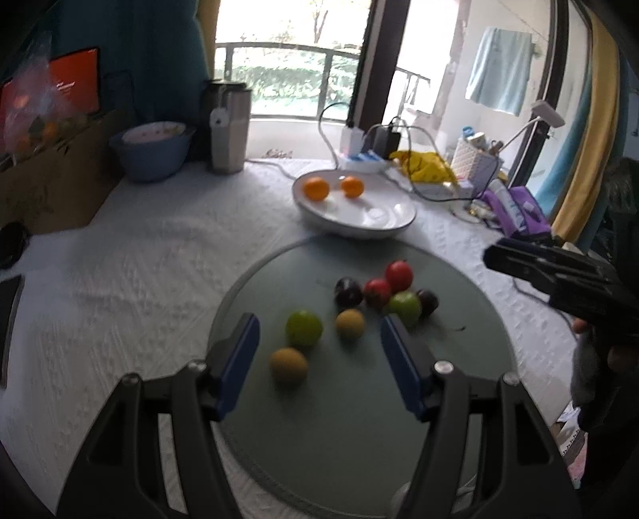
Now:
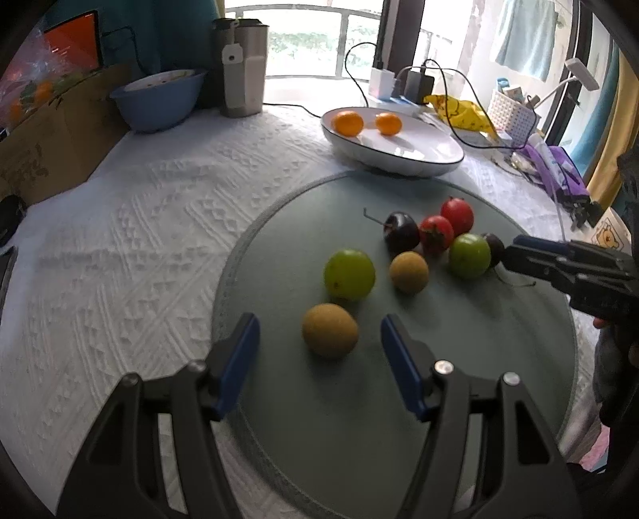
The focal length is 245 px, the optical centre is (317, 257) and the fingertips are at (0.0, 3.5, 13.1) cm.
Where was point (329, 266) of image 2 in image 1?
[288, 323]
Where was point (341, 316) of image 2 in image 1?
[295, 357]
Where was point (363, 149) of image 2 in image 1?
[323, 220]
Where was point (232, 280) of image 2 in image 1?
[219, 328]
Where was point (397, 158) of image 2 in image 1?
[350, 228]
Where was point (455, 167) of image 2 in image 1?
[406, 228]
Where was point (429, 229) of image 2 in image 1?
[368, 291]
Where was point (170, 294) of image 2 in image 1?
[173, 336]
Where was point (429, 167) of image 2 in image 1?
[379, 234]
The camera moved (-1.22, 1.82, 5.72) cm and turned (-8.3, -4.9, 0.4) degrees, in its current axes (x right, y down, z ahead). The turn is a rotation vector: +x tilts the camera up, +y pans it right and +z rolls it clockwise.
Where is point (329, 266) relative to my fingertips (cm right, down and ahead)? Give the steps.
In image 1: (288, 323)
Lens distortion: small
Corrected for the turn = (288, 323) rotated by (8.3, 4.9, -0.4) degrees = (310, 286)
Shift in y = 286 - 266 = 20 px
Pixels from centre = 286 - 257 = 29 px
Depth = (focal length * move down - pixels from centre * move ahead) / shift = (245 * 1.82 - 29 * 5.72) / 20 = (445.9 - 165.88) / 20 = 280.02 / 20 = 14.0 cm
Right of the camera = (x - centre x) * depth / focal length = (329 - 317) * 14.0 / 245 = 0.7 cm
Down from the camera = (y - centre y) * depth / focal length = (266 - 257) * 14.0 / 245 = 0.5 cm
Offset = (right, down, depth) - fingertips = (0.7, 0.5, 14.0) - (0.0, 3.5, 13.1) = (0.7, -3.0, 0.9) cm
Between the fingers? no
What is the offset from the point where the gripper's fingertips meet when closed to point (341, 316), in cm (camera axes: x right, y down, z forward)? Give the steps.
In image 1: (295, 357)
Lens distortion: too large to triangulate
Depth ~ 11.1 cm
Right of the camera = (x - centre x) * depth / focal length = (341 - 317) * 11.1 / 245 = 1.1 cm
Down from the camera = (y - centre y) * depth / focal length = (316 - 257) * 11.1 / 245 = 2.7 cm
Offset = (right, down, depth) - fingertips = (1.1, 2.7, 11.1) - (0.0, 3.5, 13.1) = (1.1, -0.8, -2.0) cm
Between the fingers? maybe
